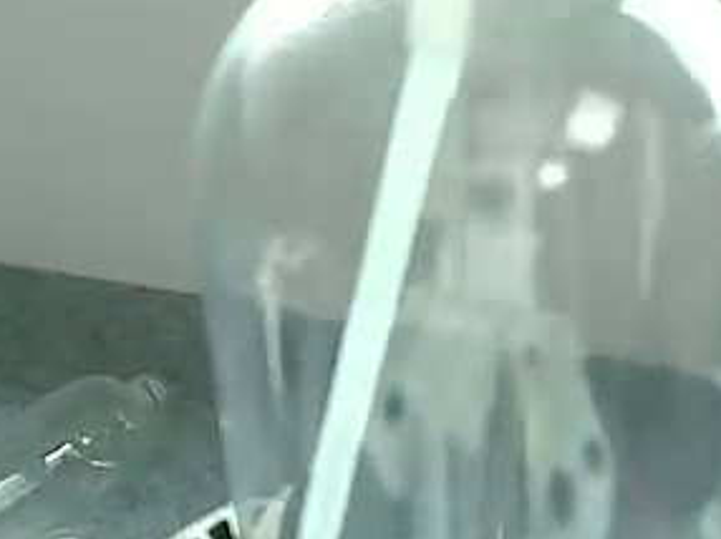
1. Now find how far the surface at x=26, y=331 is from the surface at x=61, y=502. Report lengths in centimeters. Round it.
12
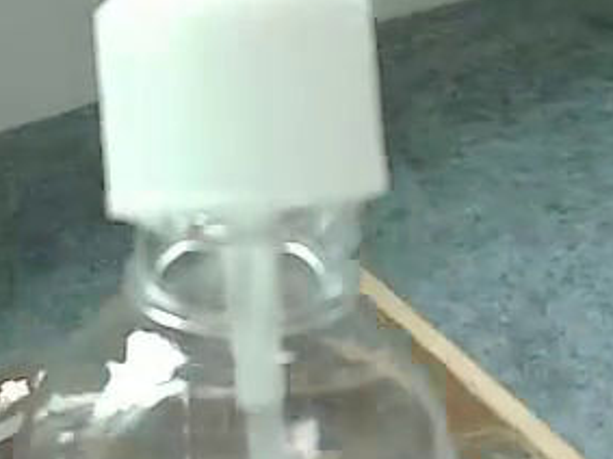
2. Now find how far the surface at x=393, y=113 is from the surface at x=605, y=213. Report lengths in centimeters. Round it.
9
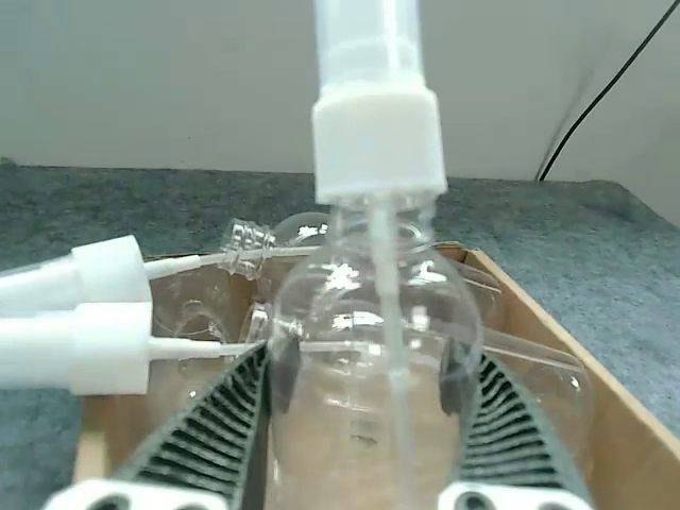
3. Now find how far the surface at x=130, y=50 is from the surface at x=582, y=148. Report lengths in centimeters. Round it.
38
